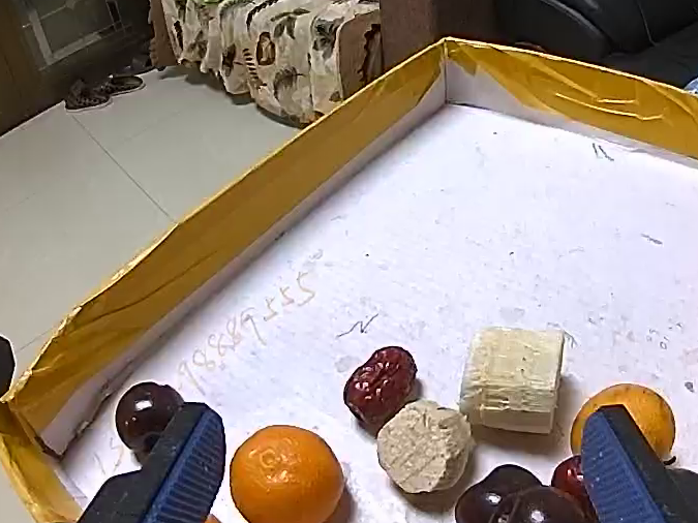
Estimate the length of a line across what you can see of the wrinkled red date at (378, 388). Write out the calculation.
Physical span ≈ 3.0 cm
Edges: (352, 413), (412, 356)
Span in pixels = sqrt((412 - 352)^2 + (413 - 356)^2) = 83 px
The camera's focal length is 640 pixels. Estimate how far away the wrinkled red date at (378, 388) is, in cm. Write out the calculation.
Depth = focal length * physical span / span in pixels = 640 * 3.0 / 83 = 23.1 cm
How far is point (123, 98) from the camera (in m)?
2.43
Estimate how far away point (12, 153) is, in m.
2.25
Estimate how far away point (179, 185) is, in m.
1.84
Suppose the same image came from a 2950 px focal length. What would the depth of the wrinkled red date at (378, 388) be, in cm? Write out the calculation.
Depth = focal length * physical span / span in pixels = 2950 * 3.0 / 83 = 106.6 cm
